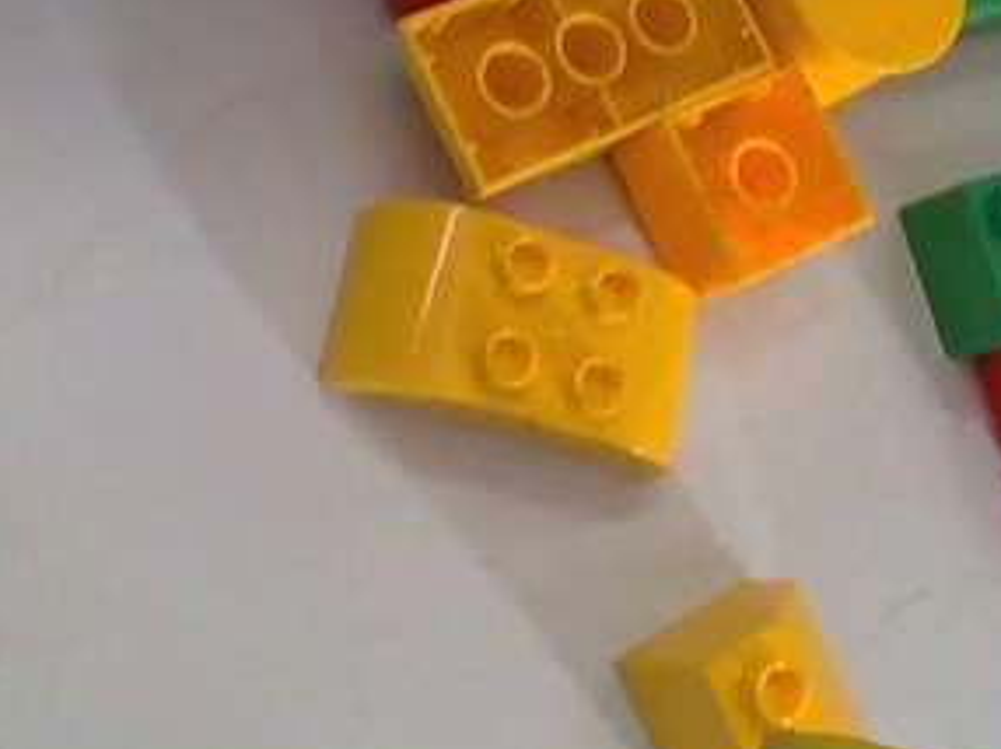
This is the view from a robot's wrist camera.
Query: From what you can see on screen, is the small yellow lego at (470, 313) up or down from the small sloped yellow brick at (733, 673)?
Result: up
Query: Which way along the image's horizontal axis does the small sloped yellow brick at (733, 673) need to go to meet the small yellow lego at (470, 313)? Reply with left or right.
Result: left
Query: Is a finger opening of 1.3 centimetres too small for the small yellow lego at (470, 313)? Answer yes or no.
Result: yes
